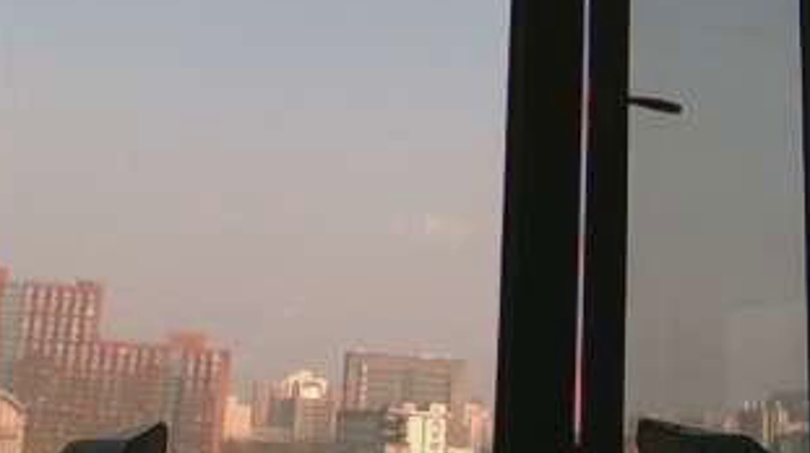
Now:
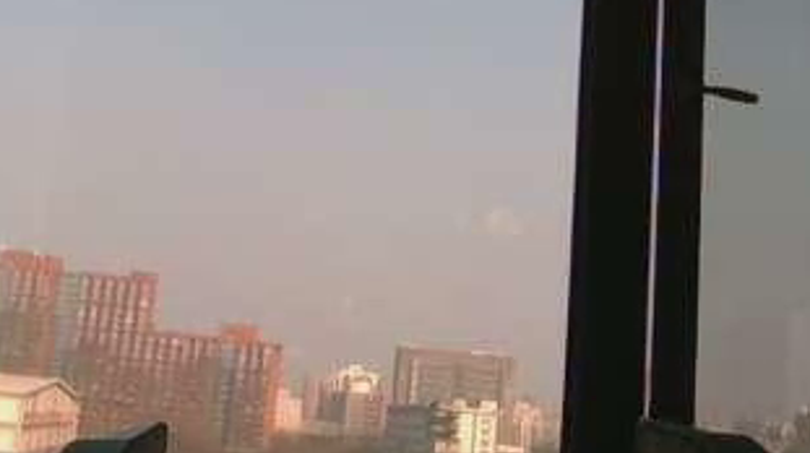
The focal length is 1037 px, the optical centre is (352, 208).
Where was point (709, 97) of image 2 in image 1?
[634, 108]
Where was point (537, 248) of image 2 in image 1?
[474, 254]
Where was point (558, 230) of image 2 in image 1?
[494, 236]
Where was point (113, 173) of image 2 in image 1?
[50, 188]
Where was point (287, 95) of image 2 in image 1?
[224, 107]
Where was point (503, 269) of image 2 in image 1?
[441, 275]
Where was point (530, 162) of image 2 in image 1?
[465, 170]
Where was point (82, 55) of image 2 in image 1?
[17, 72]
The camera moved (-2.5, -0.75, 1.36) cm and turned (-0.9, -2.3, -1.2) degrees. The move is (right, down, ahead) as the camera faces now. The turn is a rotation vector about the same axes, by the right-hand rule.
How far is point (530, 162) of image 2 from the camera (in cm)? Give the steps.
Match in image 1: (465, 170)
Lens distortion: small
Corrected for the turn = (465, 170) rotated by (0.9, 2.3, 1.2) degrees = (508, 156)
Disparity in x = 508 - 530 = -22 px
Pixels from centre = 508 - 352 = 156 px
Depth = (focal length × move right - pixels from centre × move ahead) / disparity = (1037 × (-2.5) - 156 × 1.36) / (-22) = (-2592.5 - 212.16) / (-22) = -2804.66 / (-22) = 127.5 cm
